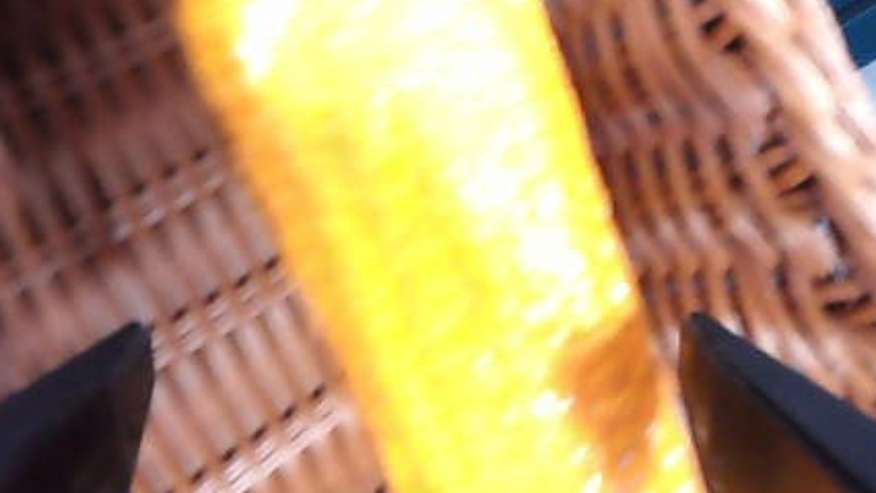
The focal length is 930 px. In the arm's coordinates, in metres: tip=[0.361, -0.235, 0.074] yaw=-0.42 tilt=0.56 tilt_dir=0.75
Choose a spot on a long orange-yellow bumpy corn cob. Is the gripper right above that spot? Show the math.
Long orange-yellow bumpy corn cob: pixel (435, 265)
Going straight down, the gripper lands at: (426, 344)
Offset right in the image ~ 0.000 m
Offset up in the image ~ 0.011 m
Image right, in the arm's axes = (cos(yaw), sin(yaw)) = (cos(-0.42), sin(-0.42)) = (0.913, -0.408)
Image up, in the arm's axes = (-sin(yaw), cos(yaw)) = (0.408, 0.913)
Move = offset right * image right + offset up * image up = 0.000 * (0.913, -0.408) + 0.011 * (0.408, 0.913) = (0.004, 0.010) m
Goal = tip + move = (0.361, -0.235) + (0.004, 0.010) = (0.365, -0.225) m
Distance to move = sqrt(0.004**2 + 0.010**2) = 0.011 m
Lined up (within 0.02 m)? 0.011 < 0.02, so yes
